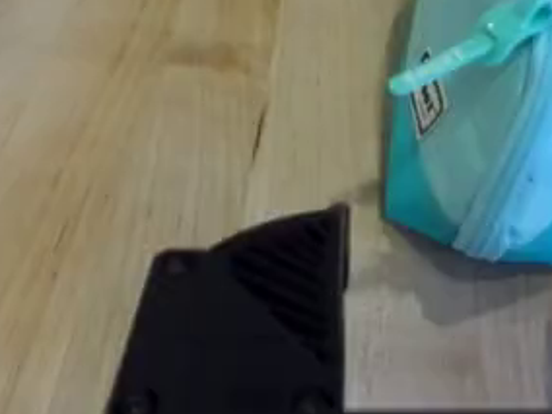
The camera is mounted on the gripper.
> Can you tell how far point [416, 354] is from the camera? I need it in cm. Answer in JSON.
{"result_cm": 24.7}
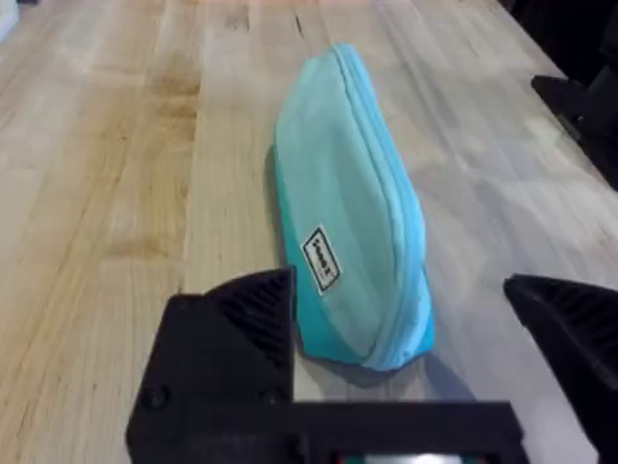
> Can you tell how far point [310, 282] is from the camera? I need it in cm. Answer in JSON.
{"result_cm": 24.8}
